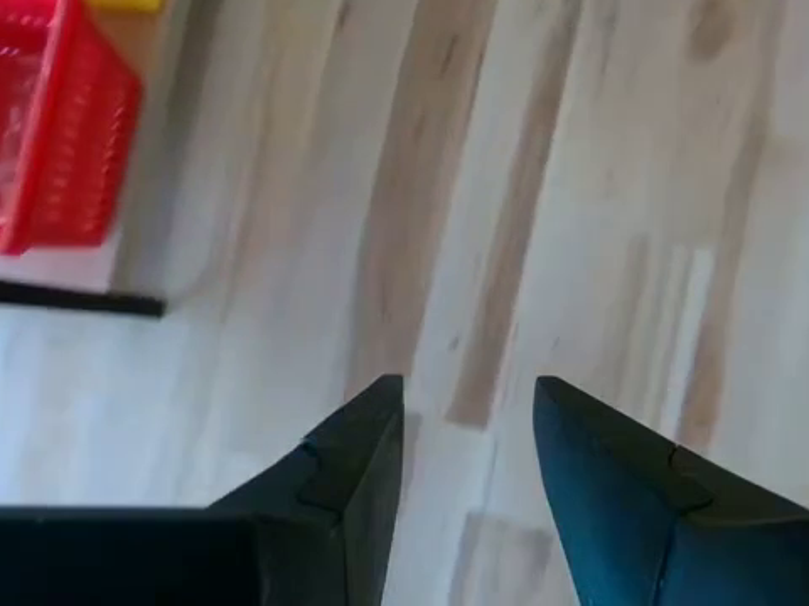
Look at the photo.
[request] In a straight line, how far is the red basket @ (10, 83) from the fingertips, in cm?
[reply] Straight-line range from the fingertips to the red basket @ (10, 83): 34.5 cm.
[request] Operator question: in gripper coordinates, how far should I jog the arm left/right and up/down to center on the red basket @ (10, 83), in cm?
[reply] To line the gripper up with the red basket @ (10, 83) in its own frame, it should move 24.6 cm left and 7.1 cm up.
